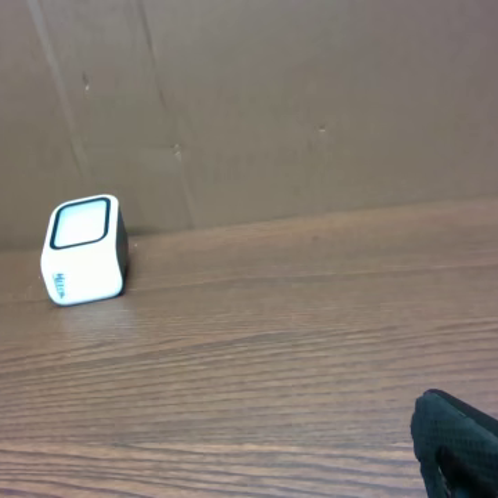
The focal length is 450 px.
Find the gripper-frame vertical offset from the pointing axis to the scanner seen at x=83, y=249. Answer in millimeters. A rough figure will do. down by 141
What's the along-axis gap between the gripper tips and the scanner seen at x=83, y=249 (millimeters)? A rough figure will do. 387
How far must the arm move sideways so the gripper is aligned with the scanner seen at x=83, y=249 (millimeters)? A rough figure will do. left by 133
